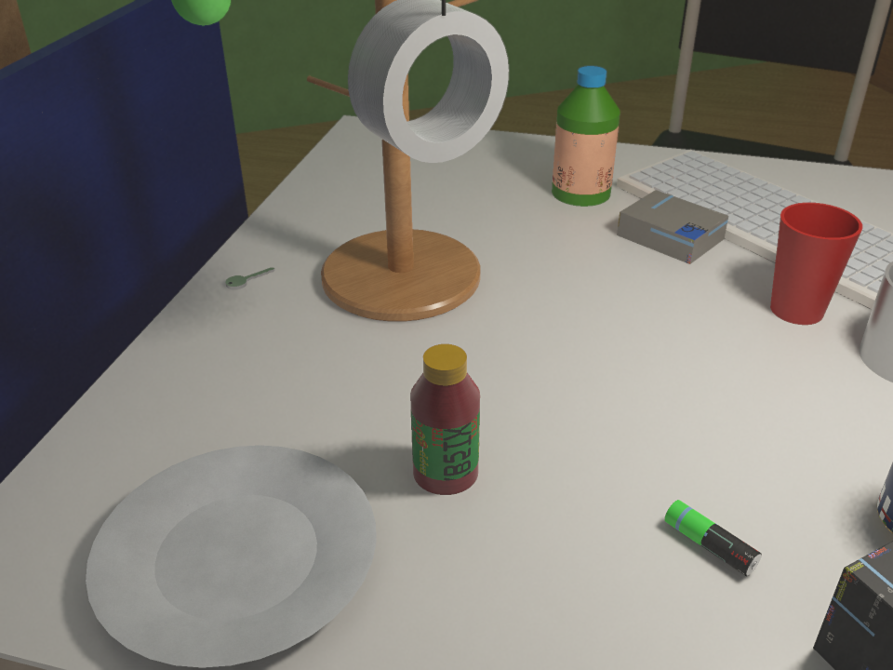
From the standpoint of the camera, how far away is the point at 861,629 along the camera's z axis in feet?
1.648

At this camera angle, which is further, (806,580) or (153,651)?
(806,580)

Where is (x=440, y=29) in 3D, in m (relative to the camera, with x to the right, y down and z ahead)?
(-0.004, -0.203, 0.594)

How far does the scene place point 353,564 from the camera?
583 mm

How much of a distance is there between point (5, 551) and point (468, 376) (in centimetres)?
33.8

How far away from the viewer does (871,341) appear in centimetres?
76.3

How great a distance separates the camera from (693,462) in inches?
26.67

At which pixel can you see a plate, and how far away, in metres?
(231, 556), 0.600 metres

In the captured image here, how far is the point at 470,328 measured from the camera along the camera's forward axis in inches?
32.36

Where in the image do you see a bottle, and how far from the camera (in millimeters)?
[445, 422], 610 millimeters

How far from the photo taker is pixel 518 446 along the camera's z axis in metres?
0.693

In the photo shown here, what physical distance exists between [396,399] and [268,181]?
2.380m

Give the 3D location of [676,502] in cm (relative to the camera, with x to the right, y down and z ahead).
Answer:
(15.9, 11.6, 61.8)

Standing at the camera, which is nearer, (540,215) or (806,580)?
(806,580)

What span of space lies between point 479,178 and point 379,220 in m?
0.154

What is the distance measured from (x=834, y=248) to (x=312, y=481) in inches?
18.95

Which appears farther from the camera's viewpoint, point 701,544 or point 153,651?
point 701,544

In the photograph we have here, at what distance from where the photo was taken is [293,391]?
2.456 feet

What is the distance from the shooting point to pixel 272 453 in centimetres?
66.7
